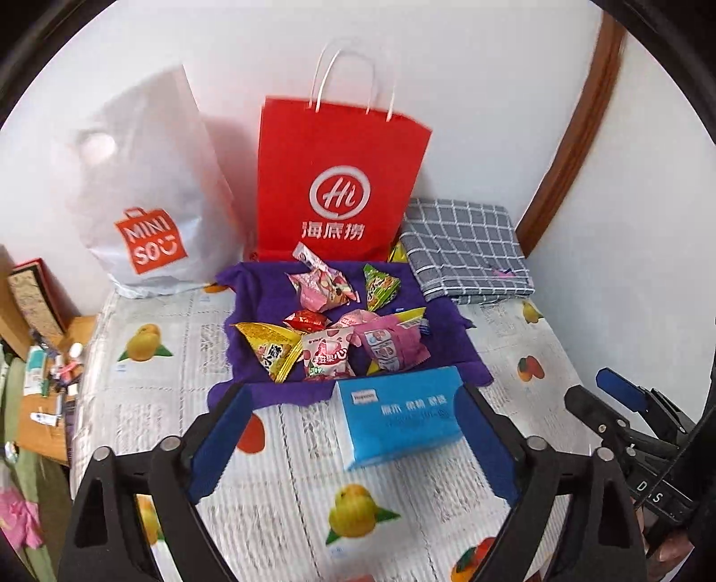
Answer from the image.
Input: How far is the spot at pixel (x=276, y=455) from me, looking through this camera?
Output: 26.7 cm
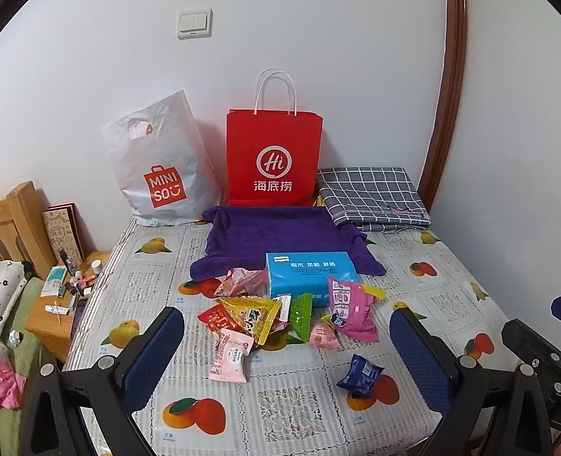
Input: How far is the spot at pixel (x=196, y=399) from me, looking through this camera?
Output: 25.5 cm
